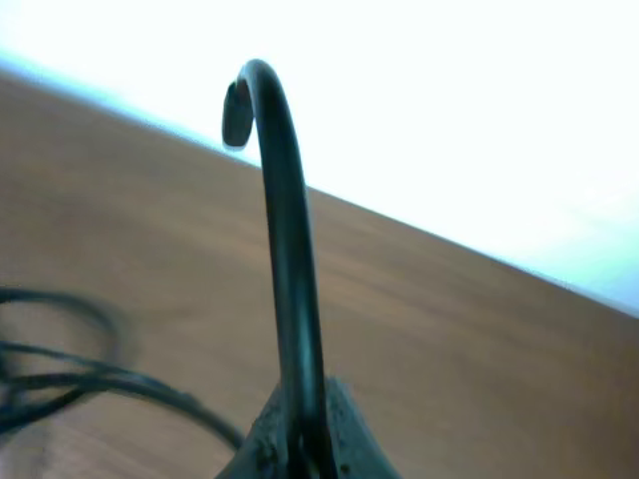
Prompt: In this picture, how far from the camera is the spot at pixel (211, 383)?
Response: About 45.9 centimetres.

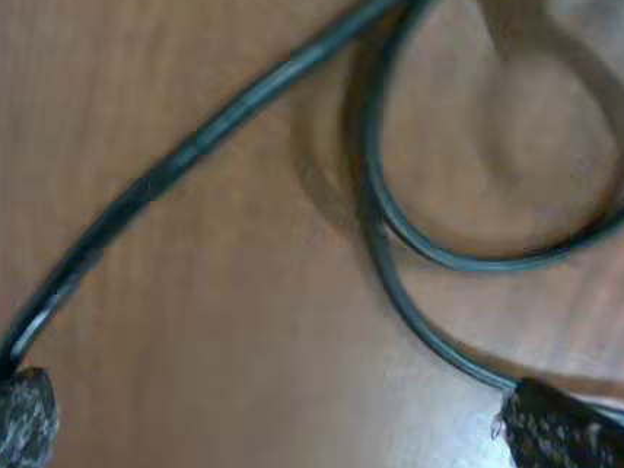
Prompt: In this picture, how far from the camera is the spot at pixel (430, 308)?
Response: About 16.0 centimetres.

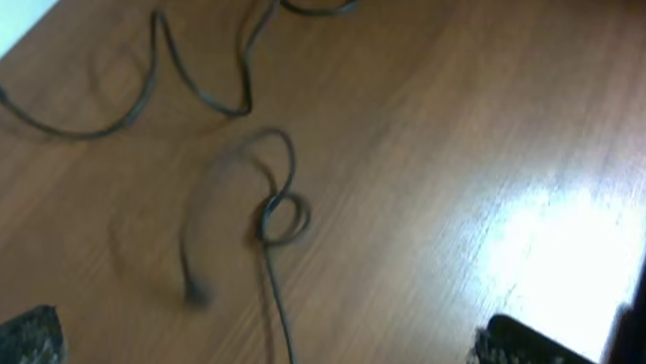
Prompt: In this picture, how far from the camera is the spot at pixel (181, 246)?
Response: About 43.4 centimetres.

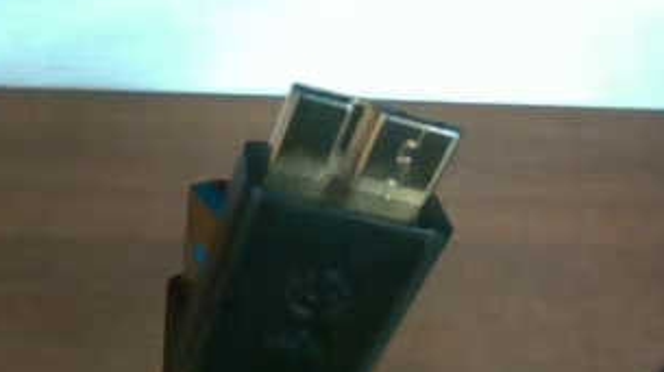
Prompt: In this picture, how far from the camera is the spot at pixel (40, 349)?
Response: About 52.3 centimetres.

